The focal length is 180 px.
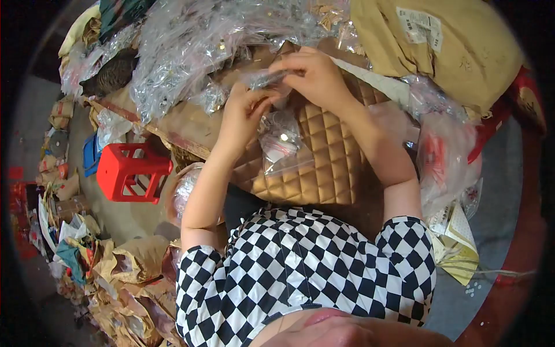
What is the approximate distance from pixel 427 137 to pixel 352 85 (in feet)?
0.838

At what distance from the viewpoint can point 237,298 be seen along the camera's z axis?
0.204m

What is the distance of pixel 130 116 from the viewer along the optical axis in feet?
1.572

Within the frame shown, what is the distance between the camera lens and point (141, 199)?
1.050 m

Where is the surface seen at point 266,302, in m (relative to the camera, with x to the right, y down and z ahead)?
(-0.020, 0.171, 0.198)

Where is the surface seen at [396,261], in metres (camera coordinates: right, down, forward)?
(0.169, 0.122, 0.198)

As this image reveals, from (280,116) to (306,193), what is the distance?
19.2 cm

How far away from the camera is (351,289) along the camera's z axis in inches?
7.66

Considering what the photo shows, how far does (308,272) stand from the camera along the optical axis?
0.242 metres

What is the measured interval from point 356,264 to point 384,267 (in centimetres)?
4.6

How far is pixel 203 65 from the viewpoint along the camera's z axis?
0.369 metres

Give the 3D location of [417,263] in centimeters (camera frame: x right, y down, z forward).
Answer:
(19.4, 12.2, 17.3)

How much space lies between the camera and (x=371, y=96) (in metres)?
0.401

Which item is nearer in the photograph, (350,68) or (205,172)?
(205,172)

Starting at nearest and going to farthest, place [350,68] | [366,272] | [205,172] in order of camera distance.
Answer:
[366,272] < [205,172] < [350,68]

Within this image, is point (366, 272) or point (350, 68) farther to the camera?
point (350, 68)

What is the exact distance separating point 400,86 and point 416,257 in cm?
45.5

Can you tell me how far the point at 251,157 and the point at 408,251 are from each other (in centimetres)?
38.4

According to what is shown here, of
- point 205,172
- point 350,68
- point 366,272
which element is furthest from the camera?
point 350,68

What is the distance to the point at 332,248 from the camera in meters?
0.271

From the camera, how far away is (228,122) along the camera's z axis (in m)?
0.260

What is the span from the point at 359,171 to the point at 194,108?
0.492 meters
